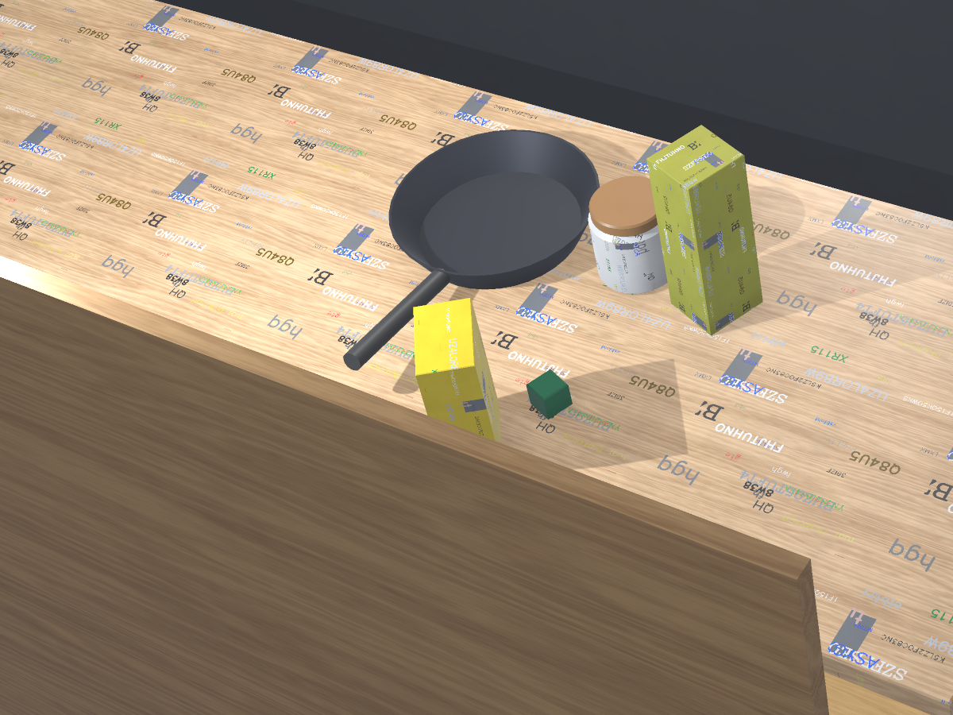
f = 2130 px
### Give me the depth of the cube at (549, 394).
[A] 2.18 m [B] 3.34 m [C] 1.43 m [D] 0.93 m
[A]

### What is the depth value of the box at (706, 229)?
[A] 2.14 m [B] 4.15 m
[A]

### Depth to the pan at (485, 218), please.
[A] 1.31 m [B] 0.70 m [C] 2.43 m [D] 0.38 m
[C]

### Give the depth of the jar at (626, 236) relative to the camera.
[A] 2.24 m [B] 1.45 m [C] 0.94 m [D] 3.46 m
[A]

